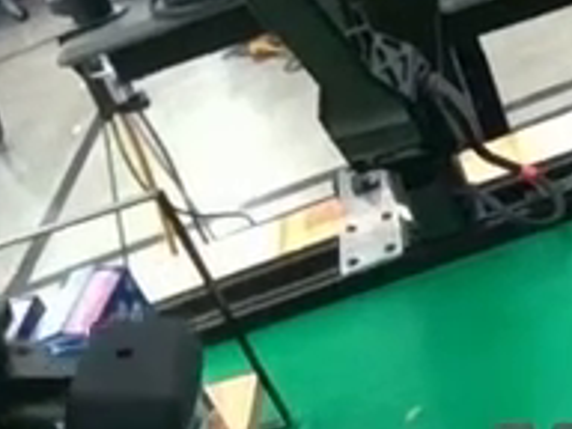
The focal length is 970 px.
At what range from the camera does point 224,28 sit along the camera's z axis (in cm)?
111.8

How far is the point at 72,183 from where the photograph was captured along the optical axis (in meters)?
3.777

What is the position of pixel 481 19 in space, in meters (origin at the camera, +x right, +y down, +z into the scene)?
(0.216, -0.213, 1.057)

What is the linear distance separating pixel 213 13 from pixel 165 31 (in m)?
0.059

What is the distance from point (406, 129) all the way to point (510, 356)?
0.168 meters

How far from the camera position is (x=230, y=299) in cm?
77.0

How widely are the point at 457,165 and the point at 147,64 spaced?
0.549 metres

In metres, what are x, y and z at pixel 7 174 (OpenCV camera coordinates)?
(-1.084, -0.149, 4.126)

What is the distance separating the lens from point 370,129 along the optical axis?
25.56 inches

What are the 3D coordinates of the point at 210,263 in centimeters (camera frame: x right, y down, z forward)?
(-6.1, 4.3, 84.6)

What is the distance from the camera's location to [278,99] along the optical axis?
377.0 cm

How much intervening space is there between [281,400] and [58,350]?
0.197 m

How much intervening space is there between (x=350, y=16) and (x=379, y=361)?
224 mm

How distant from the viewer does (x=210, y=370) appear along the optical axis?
0.718 metres

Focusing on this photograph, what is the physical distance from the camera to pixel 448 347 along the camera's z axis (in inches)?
24.66

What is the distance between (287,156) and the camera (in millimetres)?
3262

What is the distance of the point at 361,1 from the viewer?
3.544 ft
